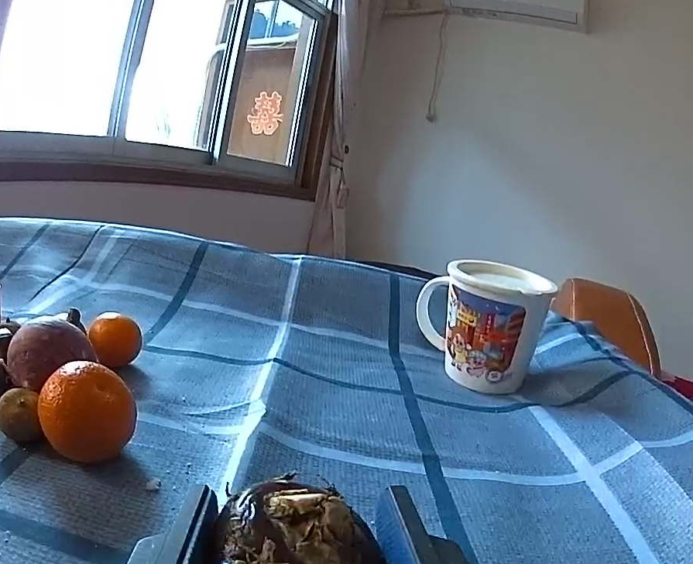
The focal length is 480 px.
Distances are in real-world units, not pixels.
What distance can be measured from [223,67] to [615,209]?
1918mm

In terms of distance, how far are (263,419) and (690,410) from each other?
11.43 inches

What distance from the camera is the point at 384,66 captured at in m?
2.589

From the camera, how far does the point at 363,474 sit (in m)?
0.223

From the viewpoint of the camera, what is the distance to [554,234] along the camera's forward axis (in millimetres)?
2246

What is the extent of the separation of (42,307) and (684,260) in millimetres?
2505

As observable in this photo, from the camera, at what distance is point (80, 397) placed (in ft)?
0.562

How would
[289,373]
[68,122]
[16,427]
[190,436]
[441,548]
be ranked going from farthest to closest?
[68,122] > [289,373] > [190,436] > [16,427] > [441,548]

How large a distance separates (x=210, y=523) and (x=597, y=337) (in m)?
0.445

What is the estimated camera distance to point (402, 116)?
2.572m

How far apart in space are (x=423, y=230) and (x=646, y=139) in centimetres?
133.4

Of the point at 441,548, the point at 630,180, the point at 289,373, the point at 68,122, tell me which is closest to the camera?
the point at 441,548

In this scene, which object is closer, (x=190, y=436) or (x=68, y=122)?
(x=190, y=436)

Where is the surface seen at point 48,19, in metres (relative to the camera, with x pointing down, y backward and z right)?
(-0.894, -1.124, -0.882)

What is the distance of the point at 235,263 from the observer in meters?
0.481

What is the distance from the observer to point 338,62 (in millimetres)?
2284

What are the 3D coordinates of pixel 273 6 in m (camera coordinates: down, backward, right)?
(-1.359, -2.019, -0.303)

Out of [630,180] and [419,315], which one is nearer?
[419,315]

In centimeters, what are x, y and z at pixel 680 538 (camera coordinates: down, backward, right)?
(11.3, -16.8, 17.2)

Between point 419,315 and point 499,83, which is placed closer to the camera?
point 419,315

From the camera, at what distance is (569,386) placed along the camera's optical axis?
0.362 m

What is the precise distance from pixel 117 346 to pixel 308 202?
2.250 meters

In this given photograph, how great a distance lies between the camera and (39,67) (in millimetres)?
1157
